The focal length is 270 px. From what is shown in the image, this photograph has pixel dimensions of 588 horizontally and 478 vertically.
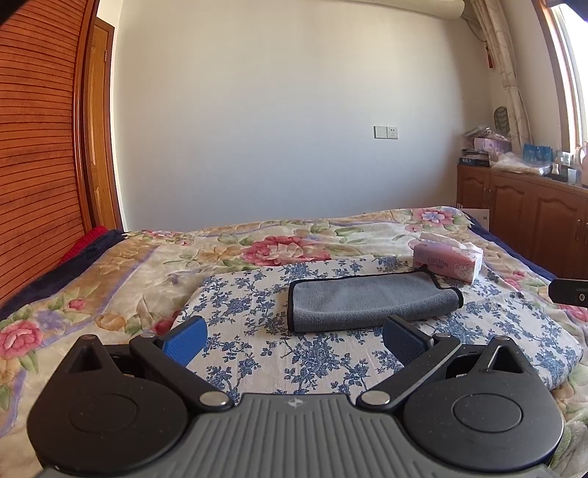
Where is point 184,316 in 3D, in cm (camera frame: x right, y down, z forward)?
(-20.9, 11.6, 47.2)

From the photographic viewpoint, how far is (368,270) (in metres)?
0.631

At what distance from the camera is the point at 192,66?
1.450m

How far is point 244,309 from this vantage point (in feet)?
1.620

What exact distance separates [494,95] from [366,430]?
250.4 cm

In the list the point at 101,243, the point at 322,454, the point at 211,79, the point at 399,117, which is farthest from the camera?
the point at 399,117

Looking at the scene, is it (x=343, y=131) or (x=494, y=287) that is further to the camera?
(x=343, y=131)

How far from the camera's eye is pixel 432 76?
151.2 cm

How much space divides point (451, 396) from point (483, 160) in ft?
6.525

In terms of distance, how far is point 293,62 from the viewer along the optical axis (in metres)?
1.486

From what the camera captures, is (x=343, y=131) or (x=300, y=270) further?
(x=343, y=131)

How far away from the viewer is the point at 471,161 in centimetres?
157.7

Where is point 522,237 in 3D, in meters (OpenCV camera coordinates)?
(1.267, -0.097, 1.149)

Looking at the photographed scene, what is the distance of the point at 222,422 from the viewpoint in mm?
51

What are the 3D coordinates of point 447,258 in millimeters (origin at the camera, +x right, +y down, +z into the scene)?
(332, 9, 541)

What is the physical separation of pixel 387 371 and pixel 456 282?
0.333m

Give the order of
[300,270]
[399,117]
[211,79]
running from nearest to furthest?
[300,270], [211,79], [399,117]

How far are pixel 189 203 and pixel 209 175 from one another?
246 mm

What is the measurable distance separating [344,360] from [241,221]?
162.5 cm

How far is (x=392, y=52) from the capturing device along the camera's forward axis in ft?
4.778

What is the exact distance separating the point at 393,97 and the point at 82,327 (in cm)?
203.5

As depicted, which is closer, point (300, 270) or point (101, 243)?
point (300, 270)

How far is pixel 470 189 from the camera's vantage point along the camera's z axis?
1.639m
